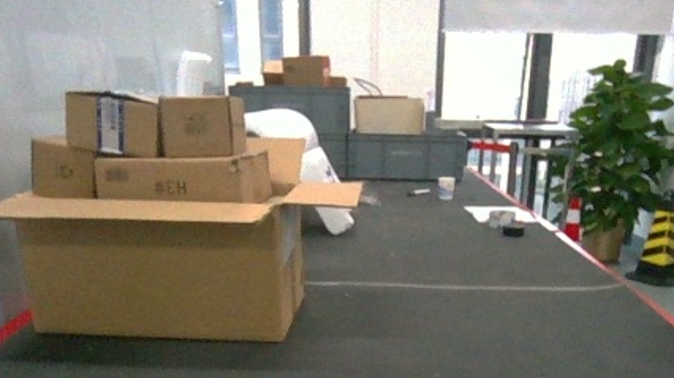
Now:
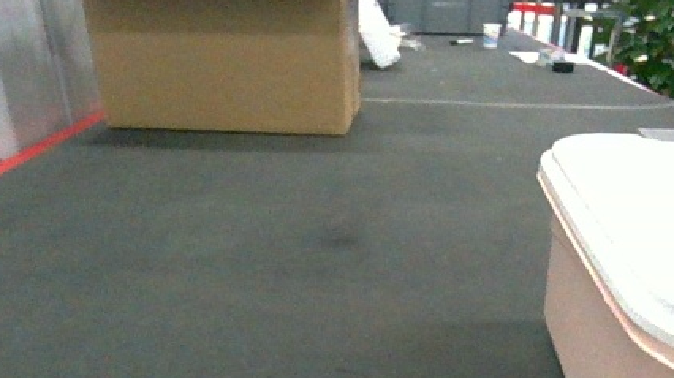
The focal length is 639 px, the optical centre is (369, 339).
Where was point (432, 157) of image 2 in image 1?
[369, 375]
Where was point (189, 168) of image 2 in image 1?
out of view
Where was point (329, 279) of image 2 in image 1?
out of view
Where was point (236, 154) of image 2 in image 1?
[163, 374]
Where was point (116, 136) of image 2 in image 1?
[42, 346]
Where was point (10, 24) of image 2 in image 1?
out of view
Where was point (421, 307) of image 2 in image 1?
out of view
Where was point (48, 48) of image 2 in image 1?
out of view
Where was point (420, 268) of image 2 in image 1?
out of view
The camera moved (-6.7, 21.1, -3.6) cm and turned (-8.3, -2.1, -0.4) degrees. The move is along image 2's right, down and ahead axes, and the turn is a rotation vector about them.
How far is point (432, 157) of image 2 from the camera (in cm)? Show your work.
Same point in image 1: (369, 375)
Lens distortion: small
Without the rotation = (369, 375) rotated by (8.3, 2.1, 0.4) degrees = (393, 282)
Parallax in y = 282 - 157 = 125 px
Pixels from centre = 282 - 339 = -57 px
Depth = (focal length × move down - pixels from centre × move ahead) / parallax = (639 × 21.1 - (-57) × (-3.6)) / 125 = (13482.9 - 205.2) / 125 = 13277.7 / 125 = 106.2 cm
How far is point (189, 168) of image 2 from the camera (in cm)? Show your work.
Same point in image 1: out of view, so can't triangulate
Depth by eye ≈ 97.5 cm
